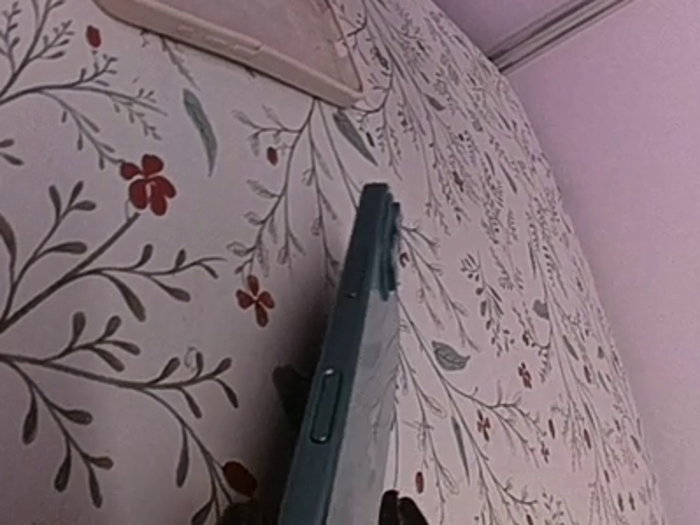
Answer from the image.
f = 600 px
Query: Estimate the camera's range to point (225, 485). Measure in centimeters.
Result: About 13.7 cm.
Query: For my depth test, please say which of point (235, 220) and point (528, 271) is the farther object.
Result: Point (528, 271).
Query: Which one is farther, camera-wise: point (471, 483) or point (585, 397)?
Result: Point (585, 397).
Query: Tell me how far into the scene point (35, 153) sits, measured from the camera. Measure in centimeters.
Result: About 12.8 cm.
